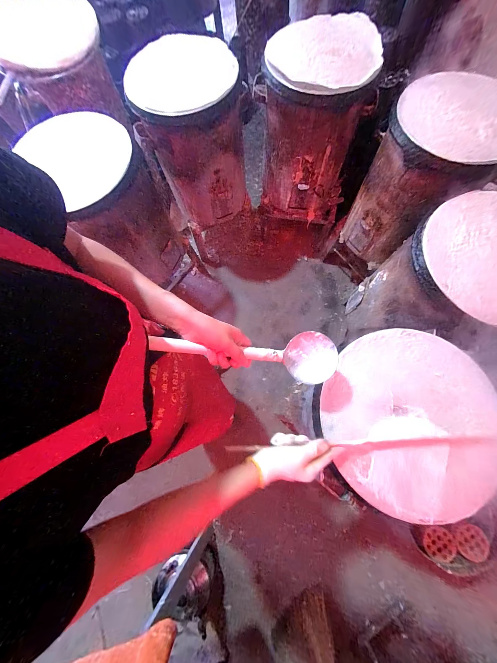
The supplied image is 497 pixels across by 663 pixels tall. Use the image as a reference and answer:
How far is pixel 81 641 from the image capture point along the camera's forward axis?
0.951 meters

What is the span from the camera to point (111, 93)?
0.891m

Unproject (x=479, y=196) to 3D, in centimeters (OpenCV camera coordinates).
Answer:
(59.4, -34.7, 60.0)

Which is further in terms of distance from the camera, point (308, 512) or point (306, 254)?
point (306, 254)

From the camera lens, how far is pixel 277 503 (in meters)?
1.180

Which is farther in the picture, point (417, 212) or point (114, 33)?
point (114, 33)

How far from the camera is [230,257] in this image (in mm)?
1497

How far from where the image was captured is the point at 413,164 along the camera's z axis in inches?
27.68

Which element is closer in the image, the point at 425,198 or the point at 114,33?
the point at 425,198

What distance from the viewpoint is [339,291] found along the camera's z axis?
1.359 metres

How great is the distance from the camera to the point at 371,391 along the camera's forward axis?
0.496 metres

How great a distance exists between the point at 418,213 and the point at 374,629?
165.4 centimetres

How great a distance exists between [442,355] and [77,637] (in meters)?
1.727

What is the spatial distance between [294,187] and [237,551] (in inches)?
68.37

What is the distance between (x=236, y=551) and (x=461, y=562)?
0.913 metres

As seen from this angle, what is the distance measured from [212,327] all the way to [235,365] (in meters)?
0.082

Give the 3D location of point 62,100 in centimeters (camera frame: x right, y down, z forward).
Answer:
(-67.4, -83.5, 84.2)

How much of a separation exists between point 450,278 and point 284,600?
1425mm

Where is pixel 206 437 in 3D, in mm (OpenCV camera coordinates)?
(-124, 312, 685)

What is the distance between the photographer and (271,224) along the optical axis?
1.372 meters

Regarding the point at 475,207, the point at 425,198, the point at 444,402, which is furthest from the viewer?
the point at 425,198

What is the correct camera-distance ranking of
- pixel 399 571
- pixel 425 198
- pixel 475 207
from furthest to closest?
pixel 399 571, pixel 425 198, pixel 475 207

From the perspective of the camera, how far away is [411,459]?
451 mm
